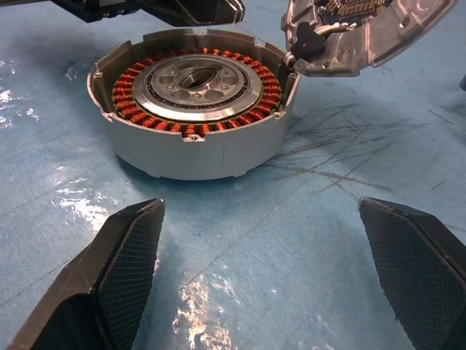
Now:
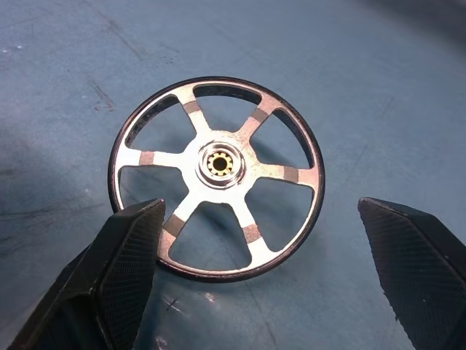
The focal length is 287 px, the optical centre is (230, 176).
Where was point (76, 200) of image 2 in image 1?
[404, 119]
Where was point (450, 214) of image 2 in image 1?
out of view
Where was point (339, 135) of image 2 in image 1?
out of view
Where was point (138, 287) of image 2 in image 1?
on the gripper
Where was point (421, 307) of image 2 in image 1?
on the gripper
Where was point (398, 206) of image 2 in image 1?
on the gripper
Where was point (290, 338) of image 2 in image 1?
out of view
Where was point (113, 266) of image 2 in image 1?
on the gripper
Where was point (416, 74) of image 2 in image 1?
out of view
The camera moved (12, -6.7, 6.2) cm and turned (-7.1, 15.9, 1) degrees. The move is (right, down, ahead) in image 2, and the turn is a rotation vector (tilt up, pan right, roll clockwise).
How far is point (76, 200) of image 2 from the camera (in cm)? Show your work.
In image 1: (404, 119)
Lens distortion: small
Without the rotation = (404, 119) rotated by (7.1, -15.9, -1) degrees = (311, 88)
Parallax in x = 311 - 76 = 235 px
Pixels from centre = 311 - 230 = 81 px
Depth = (focal length · move right - pixels from centre · move ahead) / parallax = (287 · 12 - 81 · 6.2) / 235 = (3444 - 502.2) / 235 = 2941.8 / 235 = 12.5 cm
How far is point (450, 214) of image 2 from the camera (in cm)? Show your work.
In image 1: out of view, so can't triangulate
Depth ≈ 17.4 cm
